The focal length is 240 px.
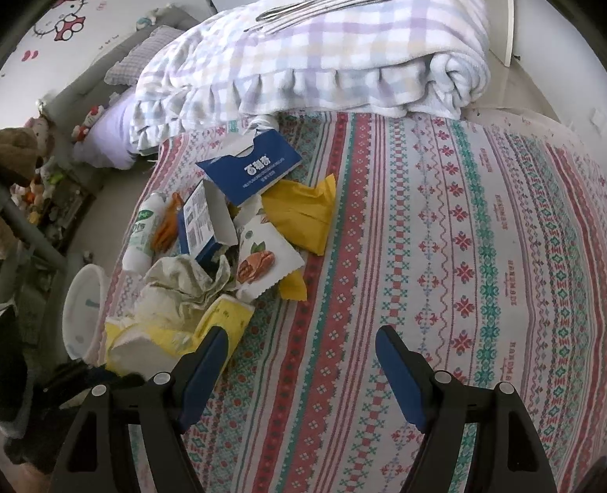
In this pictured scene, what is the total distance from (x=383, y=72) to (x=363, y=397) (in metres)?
0.29

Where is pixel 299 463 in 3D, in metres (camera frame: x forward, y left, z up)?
(0.124, 0.003, -0.158)

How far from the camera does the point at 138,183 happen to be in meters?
0.98

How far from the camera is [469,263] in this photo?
160mm

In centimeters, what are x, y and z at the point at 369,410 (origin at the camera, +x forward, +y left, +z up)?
(13.4, -4.6, -11.2)

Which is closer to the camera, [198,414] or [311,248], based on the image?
[198,414]

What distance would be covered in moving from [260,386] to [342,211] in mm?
163

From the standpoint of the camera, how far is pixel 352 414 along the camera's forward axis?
0.445ft

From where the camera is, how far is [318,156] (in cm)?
25.4

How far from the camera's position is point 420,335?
149 millimetres

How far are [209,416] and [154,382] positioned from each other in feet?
0.45

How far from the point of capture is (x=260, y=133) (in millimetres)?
223

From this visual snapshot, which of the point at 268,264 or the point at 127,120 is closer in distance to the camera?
the point at 268,264

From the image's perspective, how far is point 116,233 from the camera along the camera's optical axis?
0.85 metres

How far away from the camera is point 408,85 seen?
0.614 ft

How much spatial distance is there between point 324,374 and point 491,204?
0.690ft
